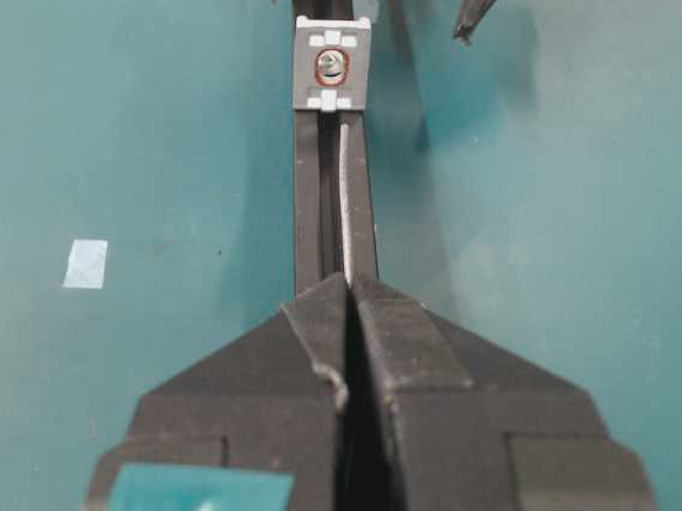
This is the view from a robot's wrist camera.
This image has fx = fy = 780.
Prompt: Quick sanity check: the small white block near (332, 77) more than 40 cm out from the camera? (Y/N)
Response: N.

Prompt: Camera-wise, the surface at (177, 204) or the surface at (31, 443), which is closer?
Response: surface at (31, 443)

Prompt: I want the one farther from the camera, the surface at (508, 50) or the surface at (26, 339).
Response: surface at (508, 50)

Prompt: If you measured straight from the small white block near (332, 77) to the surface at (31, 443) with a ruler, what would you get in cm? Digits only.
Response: 12.0

